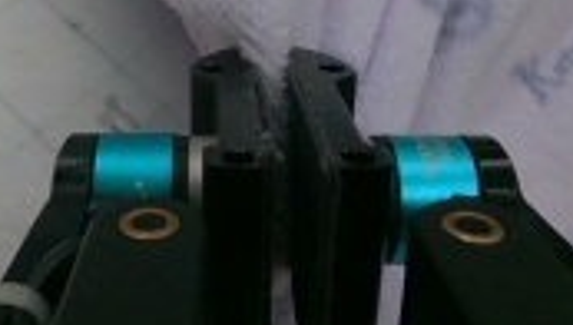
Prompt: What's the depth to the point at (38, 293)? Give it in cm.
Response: 7.0

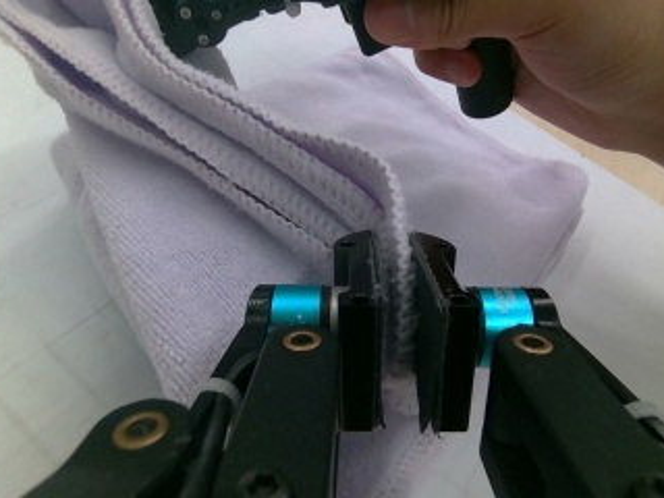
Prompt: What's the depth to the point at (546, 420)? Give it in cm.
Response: 5.5

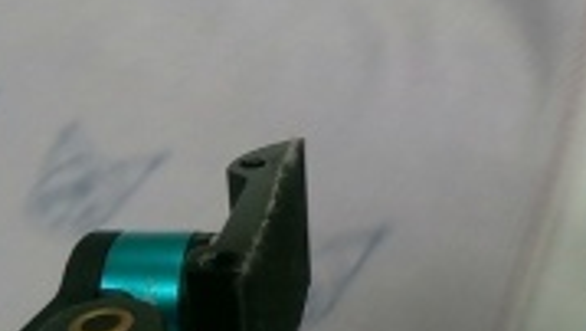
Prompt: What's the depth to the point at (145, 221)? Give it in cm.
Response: 15.8

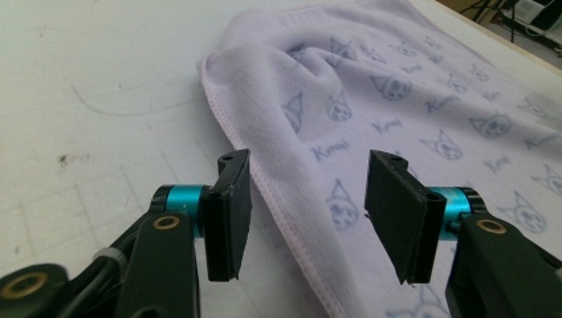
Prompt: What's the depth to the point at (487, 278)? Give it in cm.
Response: 5.6

